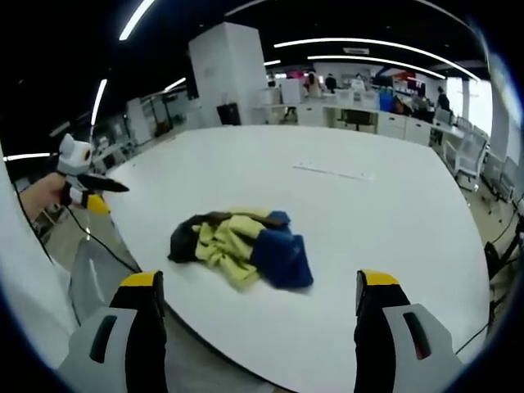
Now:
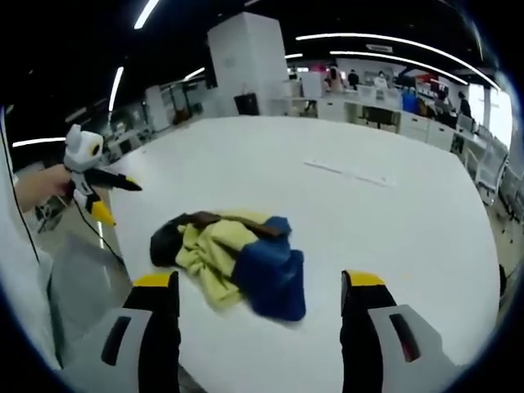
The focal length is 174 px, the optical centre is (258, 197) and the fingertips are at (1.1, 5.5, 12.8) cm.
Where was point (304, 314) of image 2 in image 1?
[312, 281]
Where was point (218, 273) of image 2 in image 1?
[236, 260]
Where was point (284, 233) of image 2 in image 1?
[285, 223]
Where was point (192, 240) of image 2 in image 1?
[209, 235]
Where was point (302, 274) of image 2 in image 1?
[305, 253]
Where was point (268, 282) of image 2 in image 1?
[281, 260]
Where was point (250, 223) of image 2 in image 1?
[257, 217]
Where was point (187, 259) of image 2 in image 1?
[206, 252]
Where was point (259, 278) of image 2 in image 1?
[274, 256]
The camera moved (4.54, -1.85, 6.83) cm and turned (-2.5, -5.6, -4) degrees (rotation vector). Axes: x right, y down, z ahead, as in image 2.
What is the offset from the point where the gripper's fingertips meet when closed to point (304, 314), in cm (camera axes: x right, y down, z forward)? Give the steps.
Match in image 1: (312, 281)
Lens distortion: too large to triangulate
Estimated depth ≈ 18.7 cm
Right of the camera ≈ 6.0 cm
Down from the camera ≈ 15.7 cm
From the fingertips = (right, down, depth) - fingertips = (6.0, 15.7, 18.7) - (1.1, 5.5, 12.8) = (4.9, 10.2, 5.9) cm
Between the fingers? no
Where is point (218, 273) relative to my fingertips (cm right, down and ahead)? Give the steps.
Match in image 1: (236, 260)
Lens distortion: too large to triangulate
Estimated depth ≈ 24.9 cm
Right of the camera ≈ -6.4 cm
Down from the camera ≈ 12.1 cm
From the fingertips = (right, down, depth) - fingertips = (-6.4, 12.1, 24.9) - (1.1, 5.5, 12.8) = (-7.5, 6.6, 12.1) cm
Between the fingers? no
